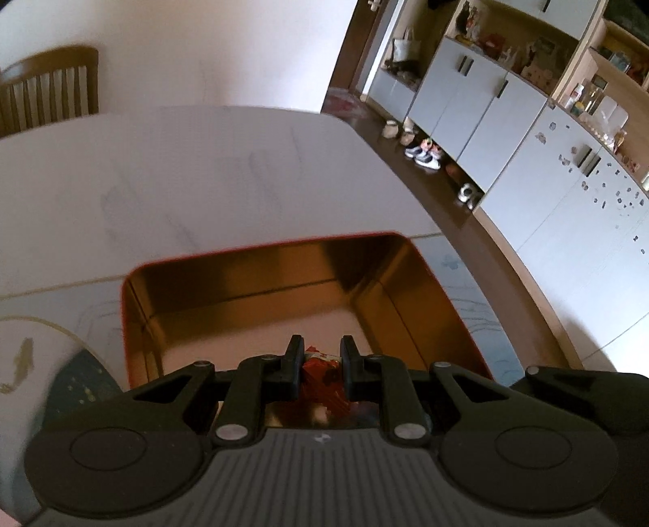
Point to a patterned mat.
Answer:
[69,381]

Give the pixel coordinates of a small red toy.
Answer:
[321,370]

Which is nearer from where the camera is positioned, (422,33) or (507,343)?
(507,343)

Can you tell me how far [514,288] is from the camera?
1.551m

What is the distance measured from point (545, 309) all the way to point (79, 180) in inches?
80.51

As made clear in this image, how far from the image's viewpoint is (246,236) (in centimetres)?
25.0

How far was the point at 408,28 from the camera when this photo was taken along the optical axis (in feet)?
6.647

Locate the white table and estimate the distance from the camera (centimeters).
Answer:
(203, 174), 28.2 centimeters

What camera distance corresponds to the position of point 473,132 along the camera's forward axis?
5.557 feet

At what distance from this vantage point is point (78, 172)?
237 millimetres

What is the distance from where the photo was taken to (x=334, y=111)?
7.415ft

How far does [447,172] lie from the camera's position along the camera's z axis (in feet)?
6.774

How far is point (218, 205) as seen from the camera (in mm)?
262

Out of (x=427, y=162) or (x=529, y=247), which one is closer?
(x=529, y=247)

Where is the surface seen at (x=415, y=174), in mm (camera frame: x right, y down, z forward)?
(656, -673, 1984)

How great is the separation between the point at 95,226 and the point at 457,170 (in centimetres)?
221.7

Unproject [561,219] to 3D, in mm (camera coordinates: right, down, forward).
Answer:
(1334, -284, 1290)

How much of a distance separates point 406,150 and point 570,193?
1.264m

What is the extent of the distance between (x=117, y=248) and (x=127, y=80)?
918 mm

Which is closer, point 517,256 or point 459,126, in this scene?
point 517,256
